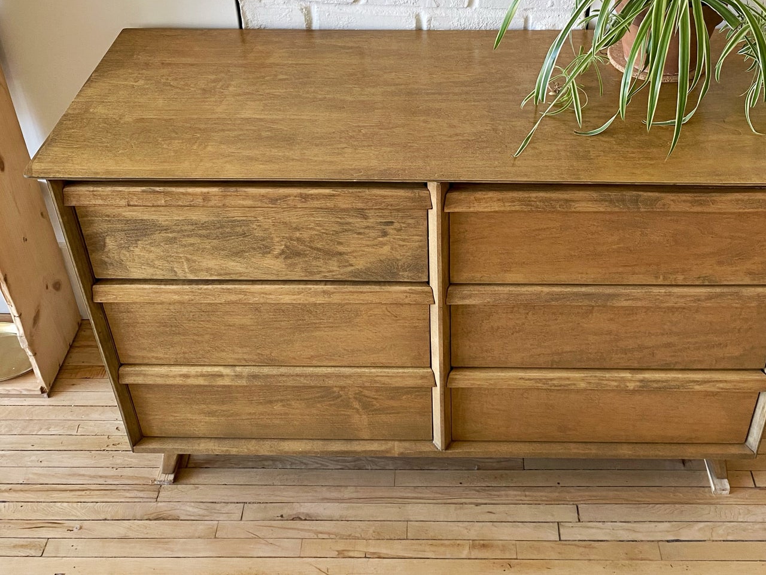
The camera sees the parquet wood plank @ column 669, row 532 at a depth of 222 cm.
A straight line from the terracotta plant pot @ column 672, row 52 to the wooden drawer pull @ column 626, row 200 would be 28 cm long.
